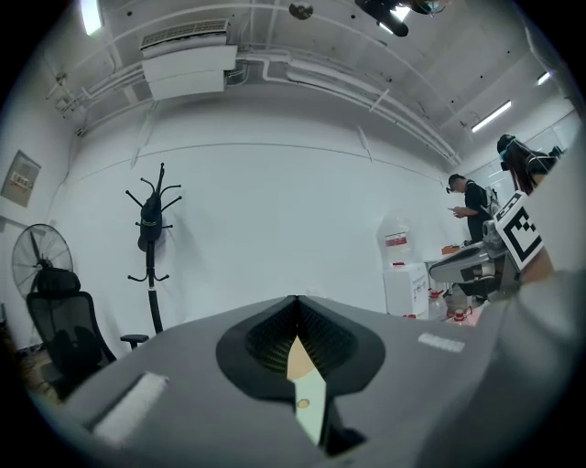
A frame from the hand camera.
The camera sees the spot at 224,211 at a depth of 894 mm.
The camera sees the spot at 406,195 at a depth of 1519 mm.
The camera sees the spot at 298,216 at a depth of 1024 mm.
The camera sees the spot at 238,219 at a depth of 906 mm.
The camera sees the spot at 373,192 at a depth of 1313 mm.
